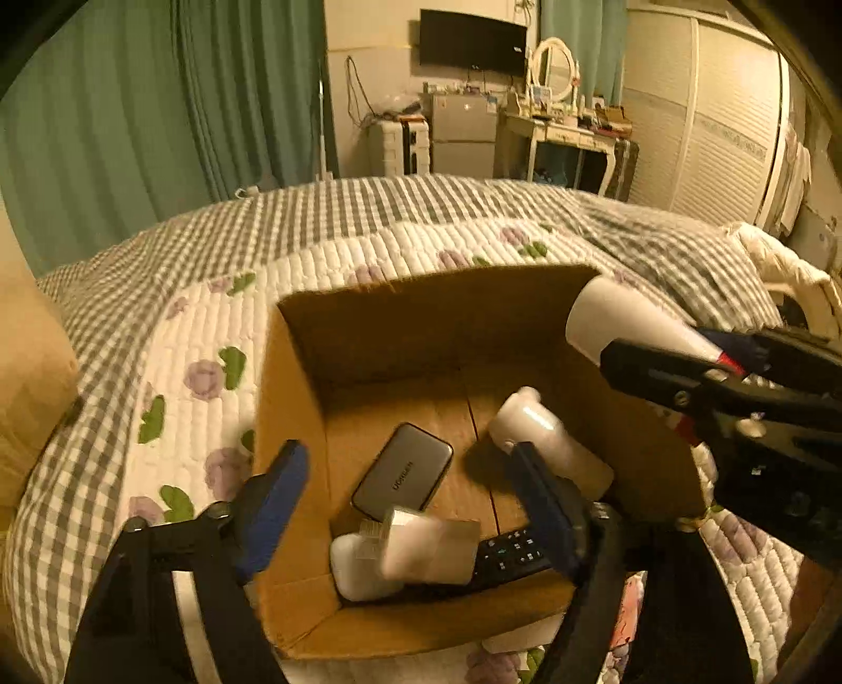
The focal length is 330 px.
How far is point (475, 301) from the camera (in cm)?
21.4
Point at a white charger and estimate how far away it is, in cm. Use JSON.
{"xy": [427, 545], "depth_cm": 15.2}
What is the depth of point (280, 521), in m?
0.082
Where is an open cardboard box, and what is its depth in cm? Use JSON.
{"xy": [295, 400], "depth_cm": 18.5}
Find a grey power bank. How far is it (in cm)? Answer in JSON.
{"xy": [403, 469], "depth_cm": 19.4}
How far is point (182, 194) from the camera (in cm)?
132.6
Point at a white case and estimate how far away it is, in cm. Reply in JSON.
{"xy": [353, 571], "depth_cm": 17.2}
